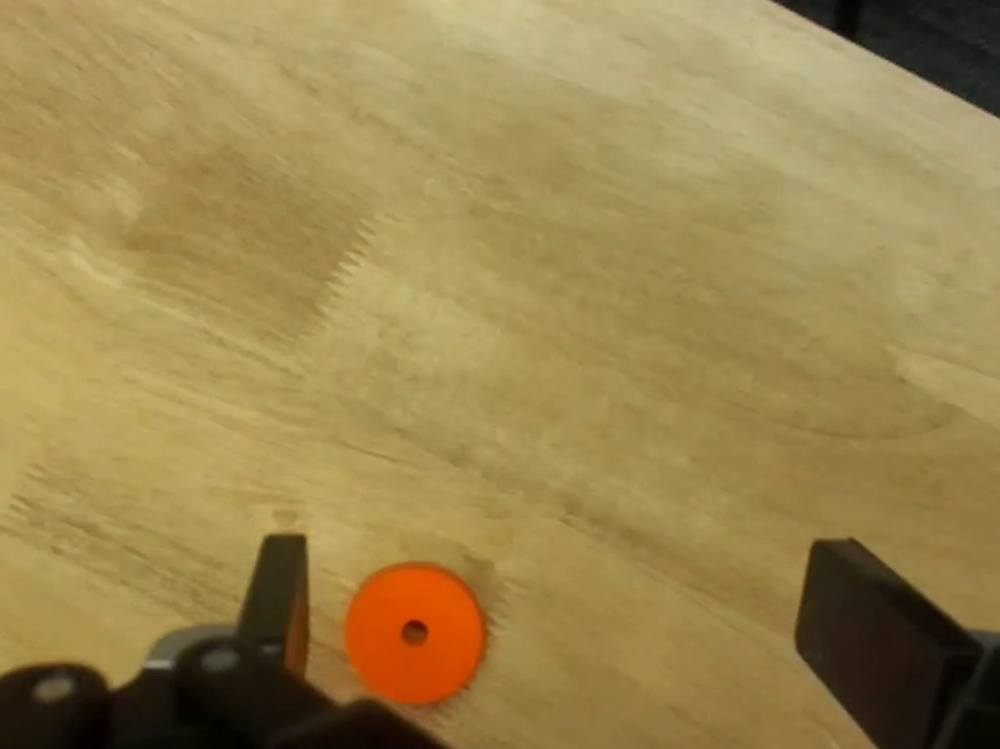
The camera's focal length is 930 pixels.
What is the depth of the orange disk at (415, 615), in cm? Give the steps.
True size ≈ 3.7 cm
Endpoints: (415, 563), (415, 702)
Apparent size = 702 - 563 = 139 px
Distance from the camera = focal length × true size / apparent size = 930 × 3.7 / 139 = 24.8 cm
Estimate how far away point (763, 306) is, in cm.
24.8
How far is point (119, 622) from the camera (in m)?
0.257
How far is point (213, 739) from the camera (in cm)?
10.7
